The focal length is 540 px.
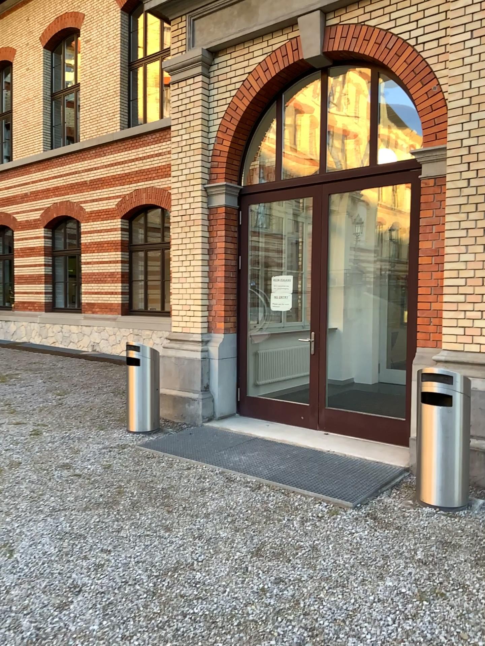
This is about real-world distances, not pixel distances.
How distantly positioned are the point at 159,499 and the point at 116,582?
110 centimetres

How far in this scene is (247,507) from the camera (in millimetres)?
3926

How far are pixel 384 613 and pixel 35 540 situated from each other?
2156mm

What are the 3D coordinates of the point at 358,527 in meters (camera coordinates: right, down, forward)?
(0.79, 1.43, 3.61)

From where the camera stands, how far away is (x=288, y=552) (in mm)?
3289

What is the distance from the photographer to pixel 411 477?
14.5ft

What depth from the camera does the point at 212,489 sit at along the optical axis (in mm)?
4246

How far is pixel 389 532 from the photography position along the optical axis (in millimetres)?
3539

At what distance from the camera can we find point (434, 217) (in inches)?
189

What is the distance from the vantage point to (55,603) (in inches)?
109

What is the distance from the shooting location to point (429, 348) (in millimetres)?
4828

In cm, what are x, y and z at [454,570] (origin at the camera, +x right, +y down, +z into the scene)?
(122, 146, 308)

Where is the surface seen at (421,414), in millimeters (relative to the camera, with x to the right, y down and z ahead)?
(1346, 731, 3996)

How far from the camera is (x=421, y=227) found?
4.91m
